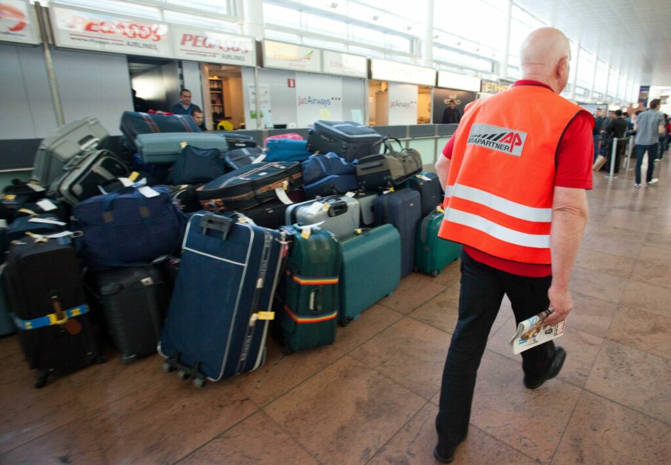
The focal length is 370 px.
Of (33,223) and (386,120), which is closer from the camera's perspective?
(33,223)

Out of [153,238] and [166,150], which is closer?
[153,238]

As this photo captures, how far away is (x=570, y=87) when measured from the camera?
2419 cm

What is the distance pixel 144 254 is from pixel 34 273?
21.1 inches

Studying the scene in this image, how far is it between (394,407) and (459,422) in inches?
16.5

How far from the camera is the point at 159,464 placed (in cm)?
150

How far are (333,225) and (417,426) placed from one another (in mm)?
1331

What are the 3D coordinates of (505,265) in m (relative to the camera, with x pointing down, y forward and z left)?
(0.11, 1.27, -0.59)

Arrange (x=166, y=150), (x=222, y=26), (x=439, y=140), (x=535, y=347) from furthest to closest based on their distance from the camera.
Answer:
(x=439, y=140) > (x=222, y=26) > (x=166, y=150) > (x=535, y=347)

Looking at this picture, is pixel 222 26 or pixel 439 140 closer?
pixel 222 26

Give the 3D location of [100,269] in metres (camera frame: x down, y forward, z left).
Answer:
(0.22, 2.21, 1.41)

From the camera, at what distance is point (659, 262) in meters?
3.61

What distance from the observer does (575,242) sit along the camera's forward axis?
1129 mm

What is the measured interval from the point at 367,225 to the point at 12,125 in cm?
504

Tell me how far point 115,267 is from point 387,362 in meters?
1.73

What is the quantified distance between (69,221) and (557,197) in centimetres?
312

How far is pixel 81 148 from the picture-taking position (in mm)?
3123

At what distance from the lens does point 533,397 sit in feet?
6.06

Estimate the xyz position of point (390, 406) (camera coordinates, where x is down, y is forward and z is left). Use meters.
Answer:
(0.85, 1.80, -0.27)

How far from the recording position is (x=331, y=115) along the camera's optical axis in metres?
8.91

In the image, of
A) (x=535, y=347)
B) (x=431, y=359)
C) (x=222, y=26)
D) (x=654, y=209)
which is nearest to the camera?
(x=535, y=347)

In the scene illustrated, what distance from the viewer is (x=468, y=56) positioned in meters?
15.6

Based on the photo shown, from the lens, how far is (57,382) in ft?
6.58
